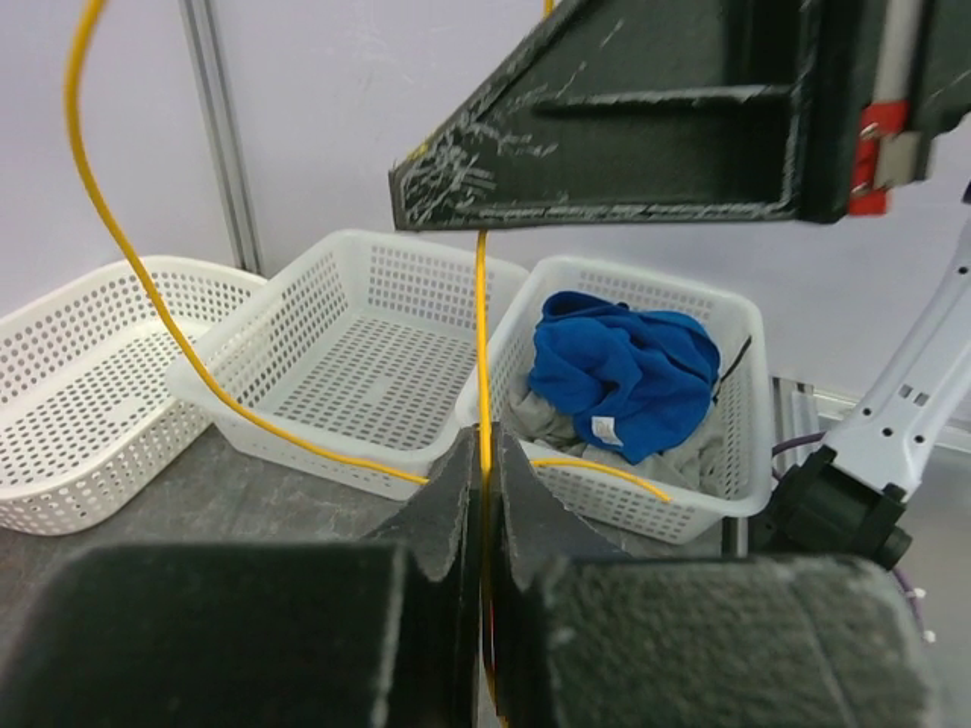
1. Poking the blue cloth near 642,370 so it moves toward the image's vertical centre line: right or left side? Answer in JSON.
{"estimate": "right"}
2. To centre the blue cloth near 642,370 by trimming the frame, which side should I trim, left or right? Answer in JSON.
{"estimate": "left"}
